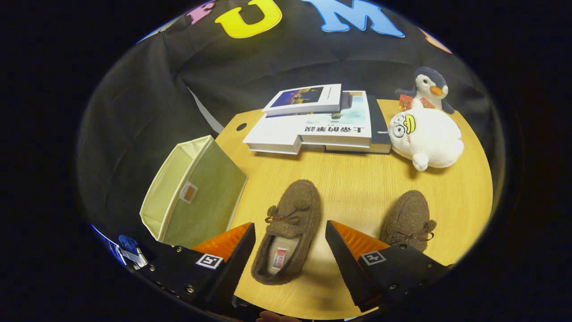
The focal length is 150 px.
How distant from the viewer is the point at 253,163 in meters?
0.433

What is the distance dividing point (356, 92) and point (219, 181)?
49.9cm

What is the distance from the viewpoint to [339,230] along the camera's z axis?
115 millimetres

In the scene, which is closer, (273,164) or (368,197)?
(368,197)

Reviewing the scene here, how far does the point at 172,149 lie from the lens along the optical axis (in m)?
0.719

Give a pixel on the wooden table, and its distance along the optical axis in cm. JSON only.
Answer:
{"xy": [353, 188], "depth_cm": 28.7}

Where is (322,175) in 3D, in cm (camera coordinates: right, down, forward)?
(7.4, 2.2, 33.2)

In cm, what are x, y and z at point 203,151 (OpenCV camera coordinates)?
(-17.7, -3.5, 26.0)

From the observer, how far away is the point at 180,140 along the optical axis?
0.757m

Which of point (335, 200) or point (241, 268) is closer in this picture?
point (241, 268)

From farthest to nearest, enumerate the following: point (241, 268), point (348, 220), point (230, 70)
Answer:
point (230, 70) > point (348, 220) > point (241, 268)

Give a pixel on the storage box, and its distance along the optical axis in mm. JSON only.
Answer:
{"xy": [191, 192], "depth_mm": 228}

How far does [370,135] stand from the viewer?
262mm

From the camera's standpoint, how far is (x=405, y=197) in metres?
0.184

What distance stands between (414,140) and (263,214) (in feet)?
1.218

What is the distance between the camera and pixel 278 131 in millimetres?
371

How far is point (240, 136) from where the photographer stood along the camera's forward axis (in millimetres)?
571

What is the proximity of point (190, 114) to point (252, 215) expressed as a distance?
92.0 cm

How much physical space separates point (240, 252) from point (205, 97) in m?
1.014
